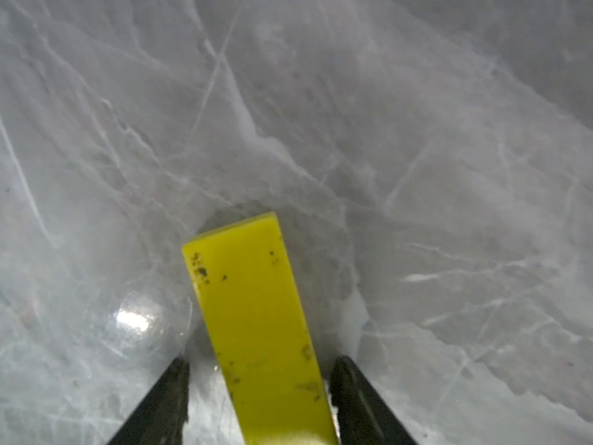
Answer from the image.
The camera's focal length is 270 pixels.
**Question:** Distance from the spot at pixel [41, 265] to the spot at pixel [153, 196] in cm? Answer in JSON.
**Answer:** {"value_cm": 4.3}

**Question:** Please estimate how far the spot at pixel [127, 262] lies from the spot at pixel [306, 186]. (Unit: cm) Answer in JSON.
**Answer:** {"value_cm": 6.3}

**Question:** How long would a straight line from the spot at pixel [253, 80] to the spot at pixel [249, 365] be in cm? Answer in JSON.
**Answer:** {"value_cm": 7.9}

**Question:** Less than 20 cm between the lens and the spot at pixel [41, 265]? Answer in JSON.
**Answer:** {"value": true}

